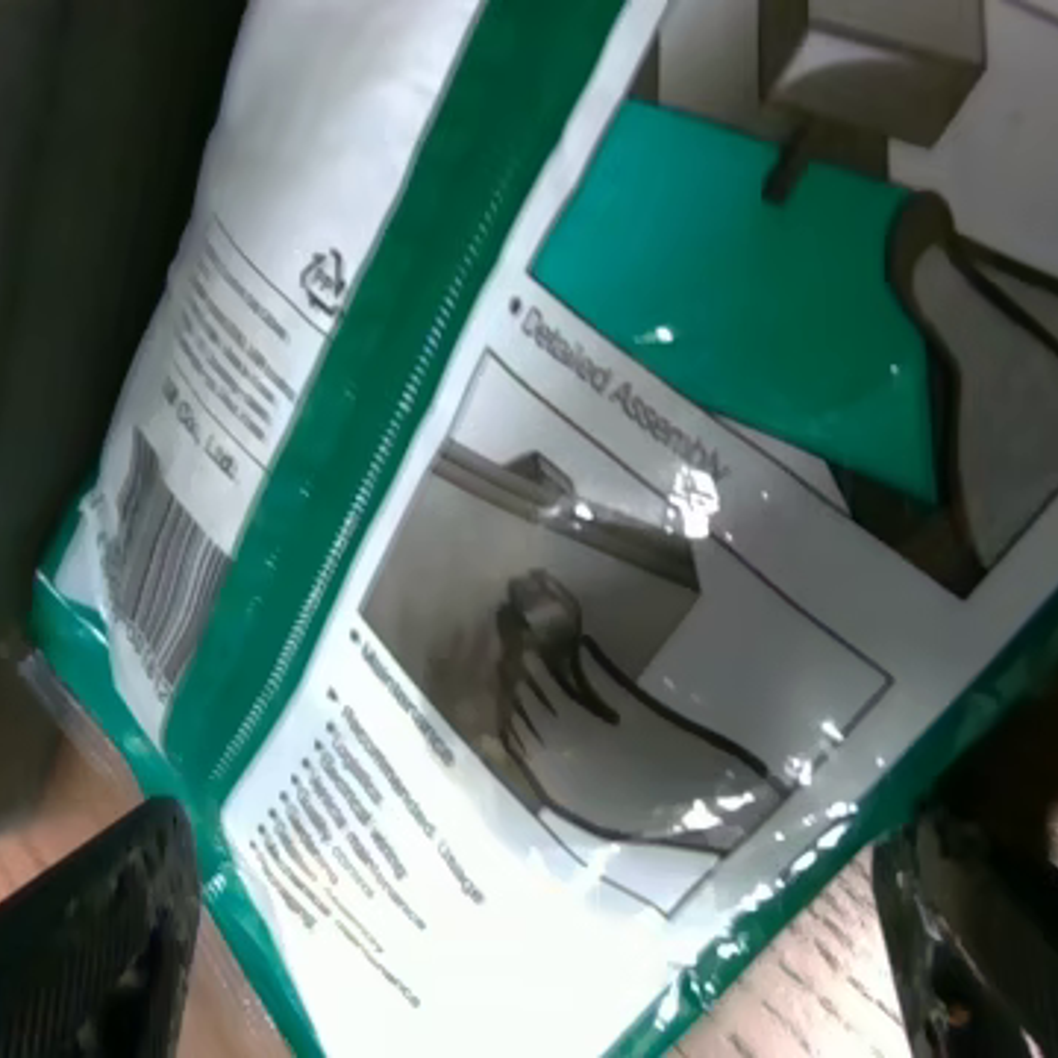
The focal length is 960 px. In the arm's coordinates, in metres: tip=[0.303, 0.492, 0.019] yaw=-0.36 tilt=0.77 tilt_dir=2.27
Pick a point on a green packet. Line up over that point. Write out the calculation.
Green packet: pixel (739, 336)
Where the gripper would land: (586, 838)
Offset right in the image ≈ 0.016 m
Offset up in the image ≈ 0.053 m
Image right, in the arm's axes = (cos(yaw), sin(yaw)) = (cos(-0.36), sin(-0.36)) = (0.936, -0.352)
Image up, in the arm's axes = (-sin(yaw), cos(yaw)) = (0.352, 0.936)
Move = offset right × image right + offset up × image up = 0.016 × (0.936, -0.352) + 0.053 × (0.352, 0.936) = (0.034, 0.044) m
New position = tip + move = (0.303, 0.492) + (0.034, 0.044) = (0.337, 0.536) m
Length of the move = √(0.034² + 0.044²) = 0.056 m
Lined up before moving (within 0.02 m)? 0.056 ≥ 0.02, so no
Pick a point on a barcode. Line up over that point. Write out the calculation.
Barcode: pixel (168, 562)
Where the gripper would land: (586, 838)
Offset right in the image ≈ -0.070 m
Offset up in the image ≈ 0.026 m
Image right, in the arm's axes = (cos(yaw), sin(yaw)) = (cos(-0.36), sin(-0.36)) = (0.936, -0.352)
Image up, in the arm's axes = (-sin(yaw), cos(yaw)) = (0.352, 0.936)
Move = offset right × image right + offset up × image up = -0.070 × (0.936, -0.352) + 0.026 × (0.352, 0.936) = (-0.056, 0.049) m
New position = tip + move = (0.303, 0.492) + (-0.056, 0.049) = (0.247, 0.541) m
Length of the move = √((-0.056)² + 0.049²) = 0.074 m
Lined up before moving (within 0.02 m)? 0.074 ≥ 0.02, so no
